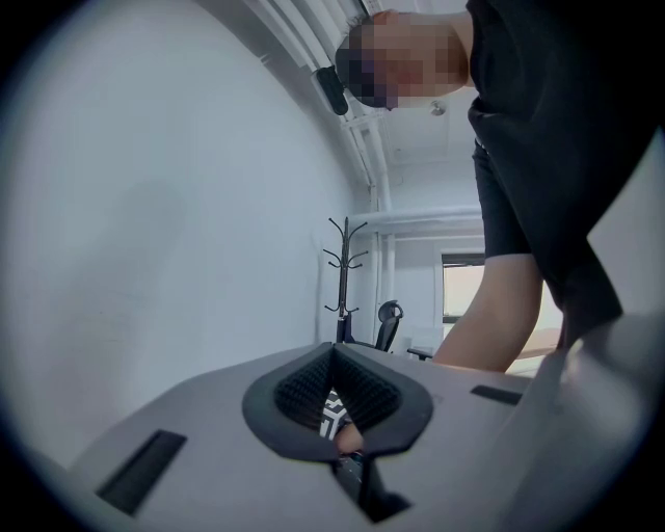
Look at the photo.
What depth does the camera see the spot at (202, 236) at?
The depth is 1.6ft.
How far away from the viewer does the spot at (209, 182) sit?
Roughly 1.6ft from the viewpoint.
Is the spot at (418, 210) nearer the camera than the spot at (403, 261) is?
Yes
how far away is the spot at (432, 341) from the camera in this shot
About 5.4ft.
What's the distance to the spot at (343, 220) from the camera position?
5.6ft or so.
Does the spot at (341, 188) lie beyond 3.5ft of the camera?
Yes
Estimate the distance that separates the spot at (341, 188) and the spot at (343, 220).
1.3ft
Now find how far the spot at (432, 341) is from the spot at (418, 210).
5.2ft
